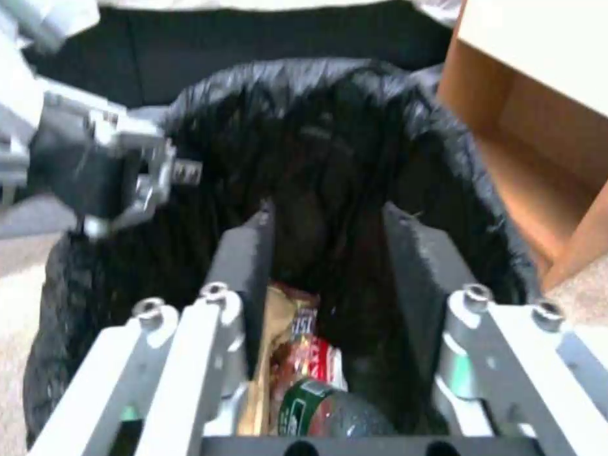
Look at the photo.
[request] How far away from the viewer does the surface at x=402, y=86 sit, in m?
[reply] around 0.218 meters
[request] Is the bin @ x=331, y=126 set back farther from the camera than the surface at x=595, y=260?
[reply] no
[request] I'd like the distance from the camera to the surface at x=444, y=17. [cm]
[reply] around 76.1 centimeters
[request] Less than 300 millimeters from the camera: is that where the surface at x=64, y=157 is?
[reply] yes
